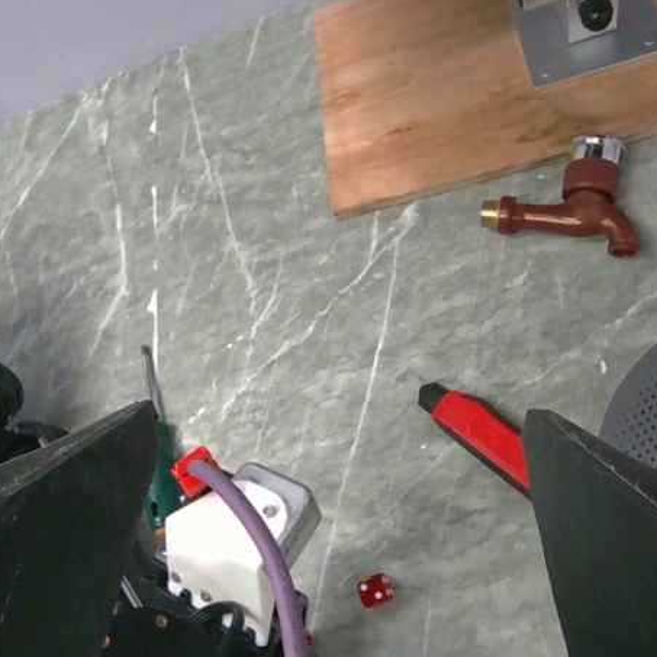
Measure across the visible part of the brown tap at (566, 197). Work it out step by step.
True size ~ 6.9 cm
Opposite edges: (559, 233), (578, 138)
Size in pixels = sqrt((578 - 559)**2 + (233 - 138)**2) = 97 px
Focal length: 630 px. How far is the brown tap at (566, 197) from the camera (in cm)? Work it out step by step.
Distance from the camera = focal length * true size / size in pixels = 630 * 6.9 / 97 = 44.8 cm
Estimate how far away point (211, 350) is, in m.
0.511
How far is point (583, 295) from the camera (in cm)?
43.0
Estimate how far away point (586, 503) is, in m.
0.107
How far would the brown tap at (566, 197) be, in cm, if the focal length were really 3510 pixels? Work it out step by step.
Distance from the camera = focal length * true size / size in pixels = 3510 * 6.9 / 97 = 249.7 cm
